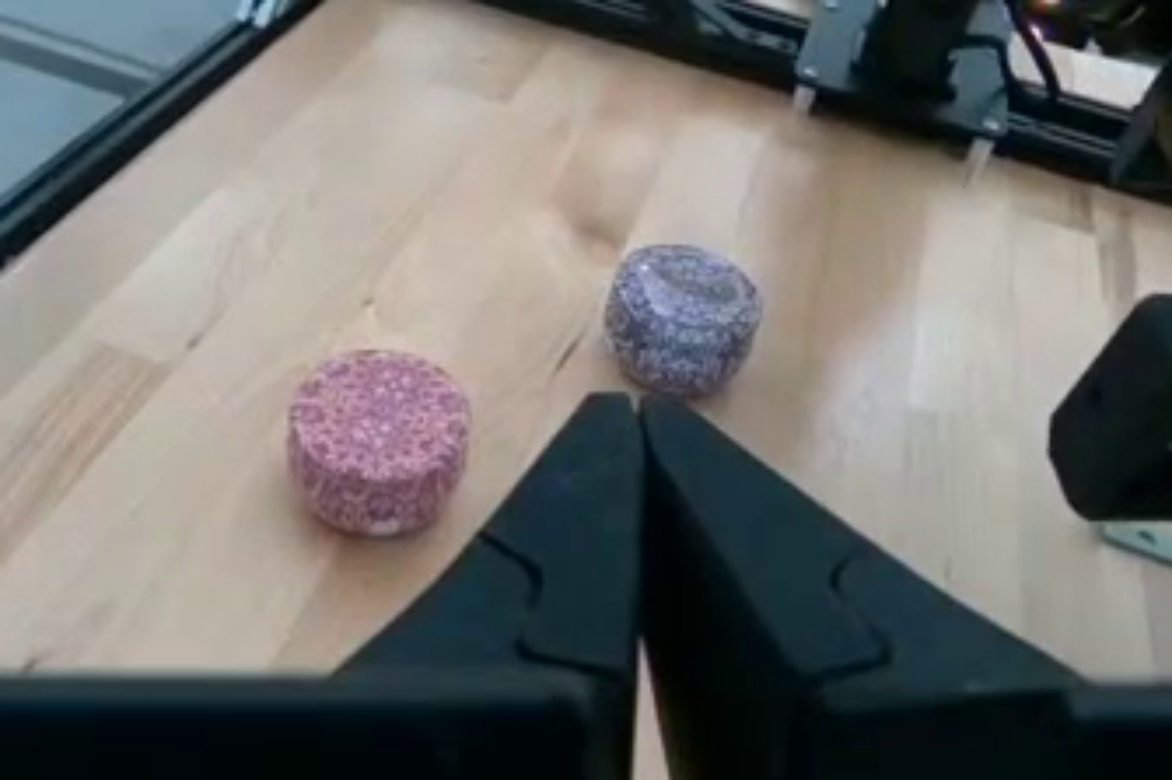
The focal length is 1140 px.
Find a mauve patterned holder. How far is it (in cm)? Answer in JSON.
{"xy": [383, 414], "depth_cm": 38.8}
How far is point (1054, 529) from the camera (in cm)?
44.6
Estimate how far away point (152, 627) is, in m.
0.354
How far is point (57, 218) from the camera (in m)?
0.508
